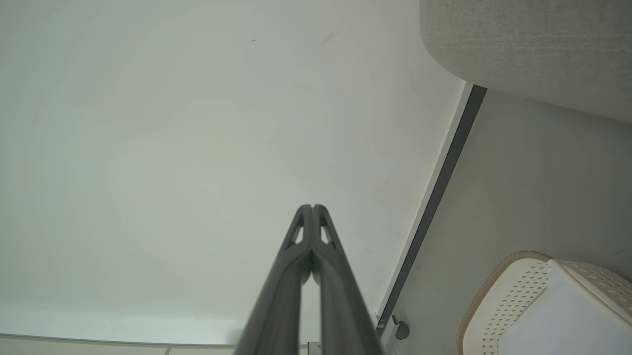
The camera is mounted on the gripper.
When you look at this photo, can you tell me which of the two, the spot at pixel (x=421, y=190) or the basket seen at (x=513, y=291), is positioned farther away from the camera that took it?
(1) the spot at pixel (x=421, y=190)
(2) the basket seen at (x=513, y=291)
1
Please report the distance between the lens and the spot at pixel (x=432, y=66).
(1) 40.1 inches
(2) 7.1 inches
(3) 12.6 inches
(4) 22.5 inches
4
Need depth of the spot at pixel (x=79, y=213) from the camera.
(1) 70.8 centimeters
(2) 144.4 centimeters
1
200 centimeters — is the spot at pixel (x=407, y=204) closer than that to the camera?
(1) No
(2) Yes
2
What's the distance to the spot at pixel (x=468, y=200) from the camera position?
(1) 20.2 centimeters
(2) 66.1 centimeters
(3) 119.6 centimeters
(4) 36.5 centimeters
2
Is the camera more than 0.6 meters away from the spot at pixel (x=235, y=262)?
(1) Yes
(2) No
1
